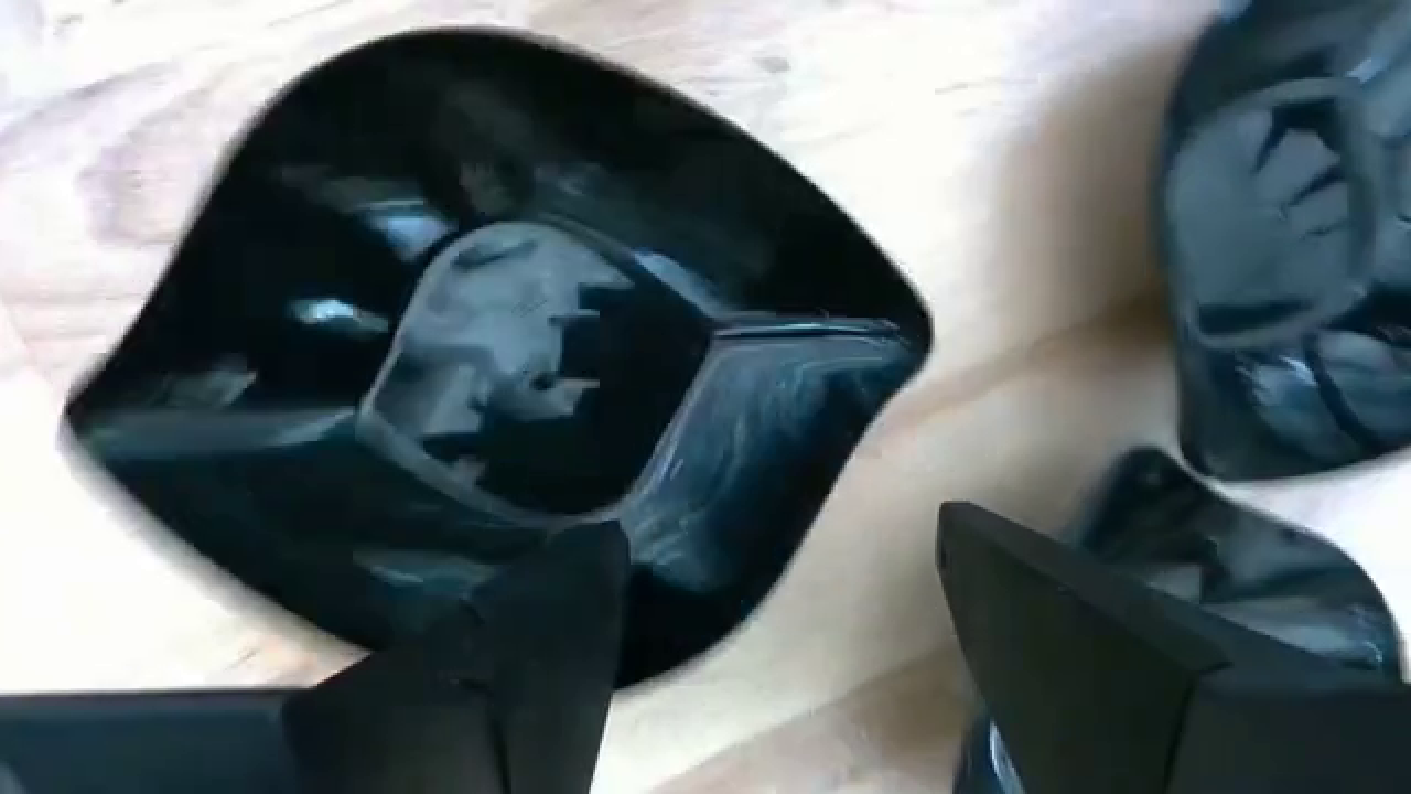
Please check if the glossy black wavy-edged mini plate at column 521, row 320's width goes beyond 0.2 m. no
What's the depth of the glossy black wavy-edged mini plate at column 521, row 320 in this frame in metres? roughly 0.125 m
